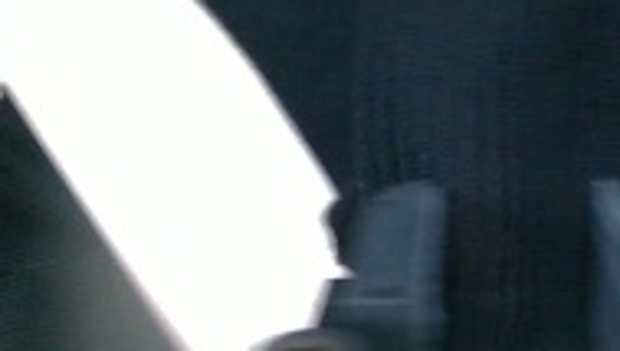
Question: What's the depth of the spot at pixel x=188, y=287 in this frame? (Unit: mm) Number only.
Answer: 148

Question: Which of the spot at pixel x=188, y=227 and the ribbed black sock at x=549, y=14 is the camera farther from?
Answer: spot at pixel x=188, y=227

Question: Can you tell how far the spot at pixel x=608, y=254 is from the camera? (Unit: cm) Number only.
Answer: 8.2

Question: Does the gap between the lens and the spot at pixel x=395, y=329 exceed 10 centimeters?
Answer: No

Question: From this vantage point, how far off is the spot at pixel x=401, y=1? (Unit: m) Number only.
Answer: 0.131

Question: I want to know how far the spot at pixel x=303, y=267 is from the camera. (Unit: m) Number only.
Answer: 0.136

